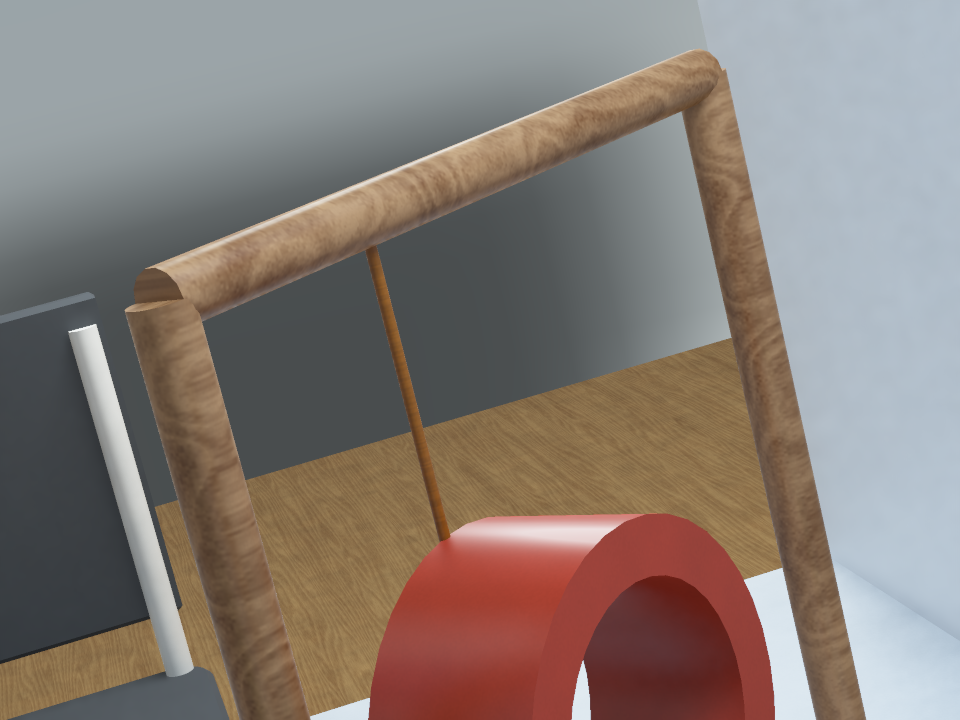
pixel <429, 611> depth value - 524 millimetres.
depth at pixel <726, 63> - 1079 millimetres.
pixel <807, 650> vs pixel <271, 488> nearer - Pixel <807, 650>.
